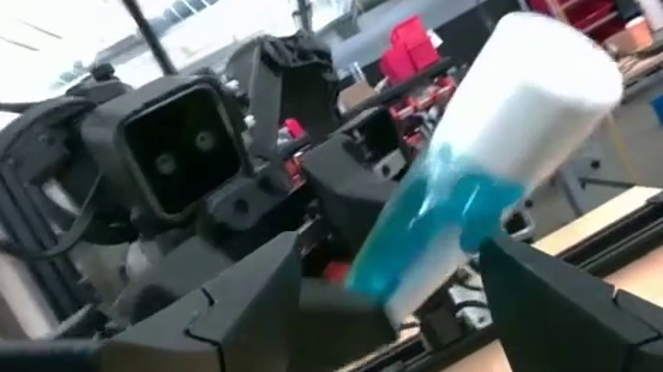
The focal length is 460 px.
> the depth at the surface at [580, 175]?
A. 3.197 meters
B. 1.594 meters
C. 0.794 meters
A
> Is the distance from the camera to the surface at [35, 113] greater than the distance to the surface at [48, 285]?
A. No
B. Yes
A
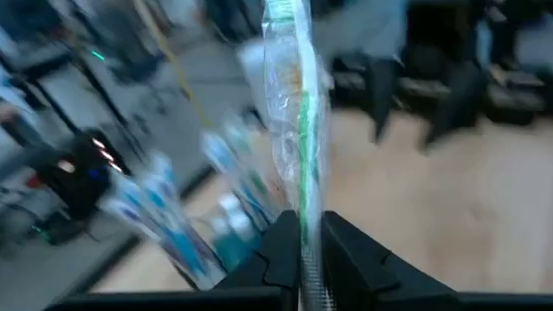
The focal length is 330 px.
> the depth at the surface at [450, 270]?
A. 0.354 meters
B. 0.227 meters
A
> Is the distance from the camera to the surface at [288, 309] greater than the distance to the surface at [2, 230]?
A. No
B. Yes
A
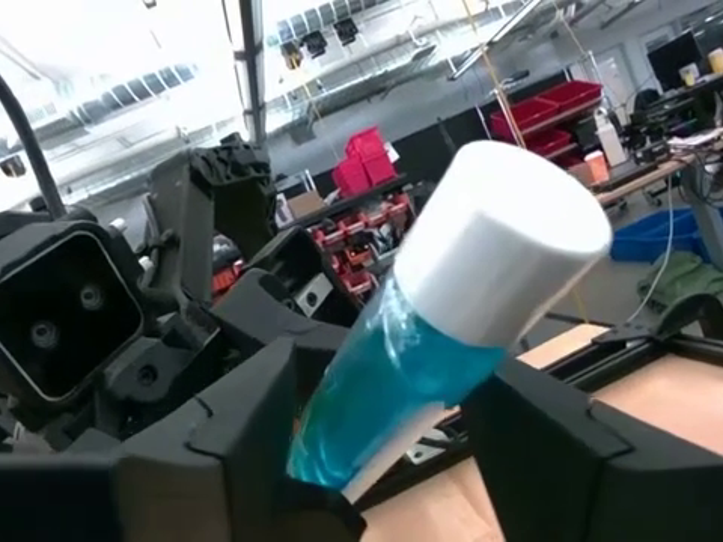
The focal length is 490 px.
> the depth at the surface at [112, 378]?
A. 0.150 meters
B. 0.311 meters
A
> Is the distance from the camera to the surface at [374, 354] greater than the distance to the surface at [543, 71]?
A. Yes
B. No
B
